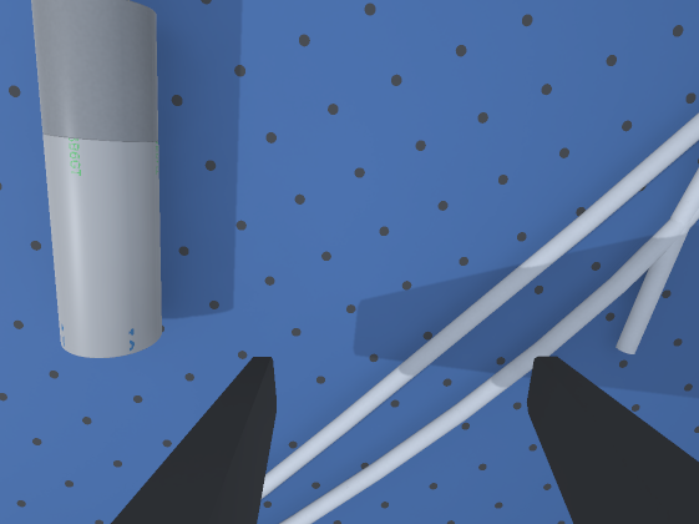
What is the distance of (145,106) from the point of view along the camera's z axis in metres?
0.089

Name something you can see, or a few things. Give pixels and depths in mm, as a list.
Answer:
- battery (101, 166): 86 mm

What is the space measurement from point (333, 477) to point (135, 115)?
109 millimetres

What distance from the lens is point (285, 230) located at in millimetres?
112

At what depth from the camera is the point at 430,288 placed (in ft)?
0.392

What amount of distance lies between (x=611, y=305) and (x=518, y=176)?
0.045 meters

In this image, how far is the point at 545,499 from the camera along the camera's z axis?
0.142m

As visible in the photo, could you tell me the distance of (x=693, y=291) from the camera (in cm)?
12.5

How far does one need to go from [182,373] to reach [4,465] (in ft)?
0.191

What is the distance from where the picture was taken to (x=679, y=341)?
12.9cm

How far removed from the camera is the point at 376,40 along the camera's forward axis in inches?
3.98

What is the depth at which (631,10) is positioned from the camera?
4.06 inches

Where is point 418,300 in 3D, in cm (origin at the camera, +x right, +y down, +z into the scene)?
(1.8, 1.0, 12.0)

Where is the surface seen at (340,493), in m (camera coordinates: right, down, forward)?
(-0.003, 0.066, 0.132)

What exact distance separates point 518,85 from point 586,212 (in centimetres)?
3.5
